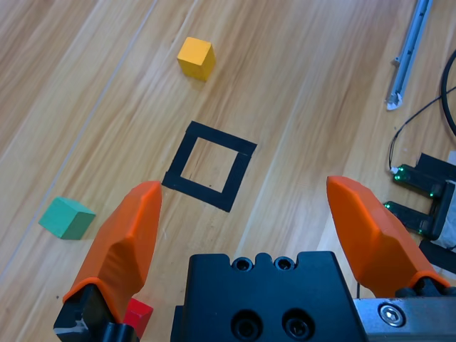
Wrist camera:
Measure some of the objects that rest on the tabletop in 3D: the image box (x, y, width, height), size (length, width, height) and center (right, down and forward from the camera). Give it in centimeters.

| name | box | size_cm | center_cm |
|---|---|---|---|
| green cube | [38, 197, 57, 42] | [4.6, 4.5, 4.1] | [-20.8, 6.3, 37.0] |
| yellow cube | [177, 37, 39, 44] | [4.3, 4.3, 4.2] | [-4.3, -15.9, 41.1] |

